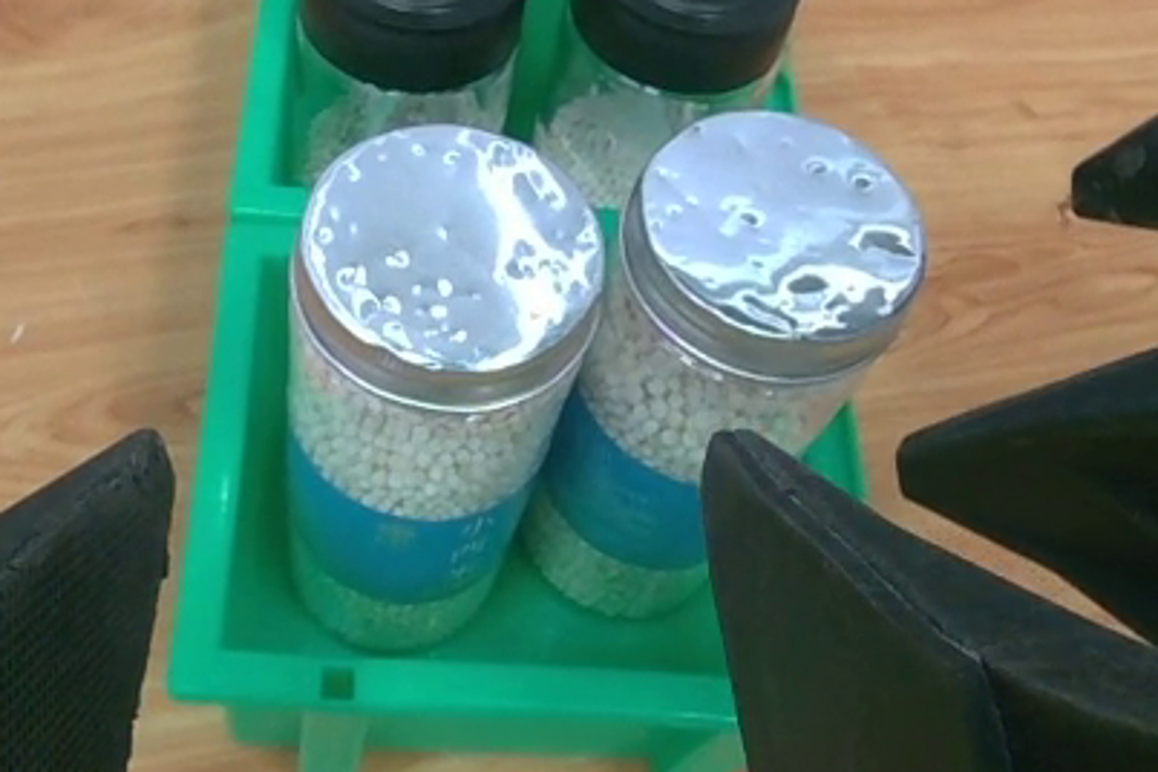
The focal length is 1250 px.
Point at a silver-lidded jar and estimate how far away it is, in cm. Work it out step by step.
Location: (450, 252)
Edge pixels: (288, 383), (565, 392)
Size in pixels = sqrt((565 - 288)^2 + (392 - 383)^2) = 277 px
Physical size: about 5.3 cm
Distance from the camera = focal length * physical size / size in pixels = 1250 * 5.3 / 277 = 23.9 cm
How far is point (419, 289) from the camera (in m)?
0.22
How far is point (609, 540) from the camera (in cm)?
30.4
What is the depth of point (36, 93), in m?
0.43
